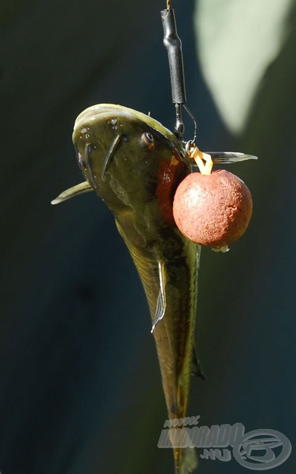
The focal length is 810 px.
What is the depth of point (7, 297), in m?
0.306
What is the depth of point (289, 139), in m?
0.325
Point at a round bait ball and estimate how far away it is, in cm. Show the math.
Pixel: (213, 208)
Opposite edges: (174, 199), (250, 217)
Apparent size = √((250 − 174)² + (217 − 199)²) = 78 px
Real size ≈ 1.9 cm
Depth = focal length × real size ÷ apparent size = 810 × 1.9 ÷ 78 = 19.7 cm
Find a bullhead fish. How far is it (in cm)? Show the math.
Pixel: (148, 233)
Opposite edges: (114, 107), (191, 471)
Apparent size = √((191 − 114)² + (471 − 107)²) = 372 px
Real size ≈ 9.9 cm
Depth = focal length × real size ÷ apparent size = 810 × 9.9 ÷ 372 = 21.6 cm
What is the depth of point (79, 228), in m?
0.311
